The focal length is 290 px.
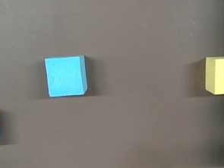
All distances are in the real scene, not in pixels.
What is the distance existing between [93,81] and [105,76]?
0.024 metres

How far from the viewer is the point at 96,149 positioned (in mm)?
570

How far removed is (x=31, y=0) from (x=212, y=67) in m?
0.334

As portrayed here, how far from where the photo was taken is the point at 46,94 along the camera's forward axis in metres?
0.559

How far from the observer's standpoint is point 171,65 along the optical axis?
0.543 metres

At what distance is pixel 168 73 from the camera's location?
0.545m

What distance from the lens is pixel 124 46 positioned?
21.34 inches

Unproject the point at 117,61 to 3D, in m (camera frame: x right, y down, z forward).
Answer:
(0.010, -0.041, 0.546)

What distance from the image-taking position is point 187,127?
1.830 feet

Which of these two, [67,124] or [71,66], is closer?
[71,66]

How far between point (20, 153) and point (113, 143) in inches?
7.28

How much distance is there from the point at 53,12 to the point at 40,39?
5.3 centimetres

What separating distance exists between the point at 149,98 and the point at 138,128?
0.061 meters

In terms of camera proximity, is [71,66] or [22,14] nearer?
[71,66]

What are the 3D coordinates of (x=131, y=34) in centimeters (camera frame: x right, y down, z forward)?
(3.6, -8.7, 53.9)

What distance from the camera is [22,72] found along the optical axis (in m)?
0.555

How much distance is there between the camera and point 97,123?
0.563 m

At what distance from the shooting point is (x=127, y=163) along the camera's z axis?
22.53 inches

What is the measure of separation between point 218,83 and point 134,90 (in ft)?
0.496

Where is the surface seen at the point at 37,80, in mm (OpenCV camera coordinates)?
(-137, -6, 556)
